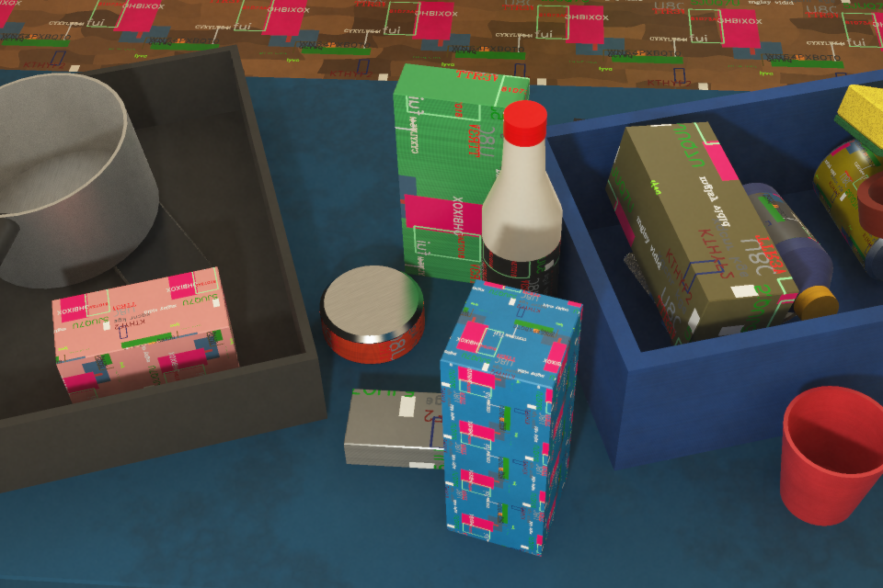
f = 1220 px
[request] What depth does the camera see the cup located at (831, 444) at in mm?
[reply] approximately 898 mm
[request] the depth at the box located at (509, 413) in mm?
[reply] approximately 759 mm
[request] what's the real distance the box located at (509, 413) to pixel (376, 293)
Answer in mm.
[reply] approximately 268 mm
